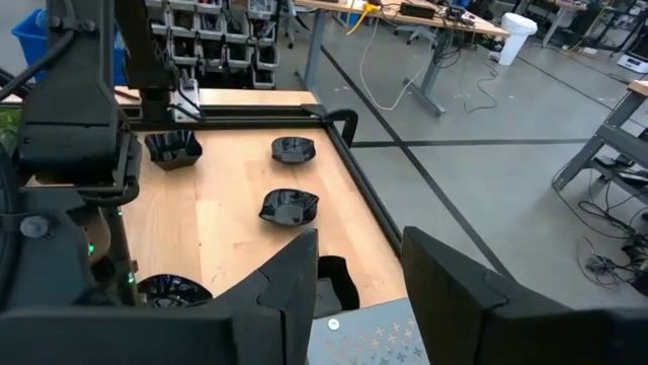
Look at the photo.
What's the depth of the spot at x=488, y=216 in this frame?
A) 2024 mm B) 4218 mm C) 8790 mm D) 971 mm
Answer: A
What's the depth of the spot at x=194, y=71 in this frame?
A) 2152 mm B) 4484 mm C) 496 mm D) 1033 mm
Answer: A
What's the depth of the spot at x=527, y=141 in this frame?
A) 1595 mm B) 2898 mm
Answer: B
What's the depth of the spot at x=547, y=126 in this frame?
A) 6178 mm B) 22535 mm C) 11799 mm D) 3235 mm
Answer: D
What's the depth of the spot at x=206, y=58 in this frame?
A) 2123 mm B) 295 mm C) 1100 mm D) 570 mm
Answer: A
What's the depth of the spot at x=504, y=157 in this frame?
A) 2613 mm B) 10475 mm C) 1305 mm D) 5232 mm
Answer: A
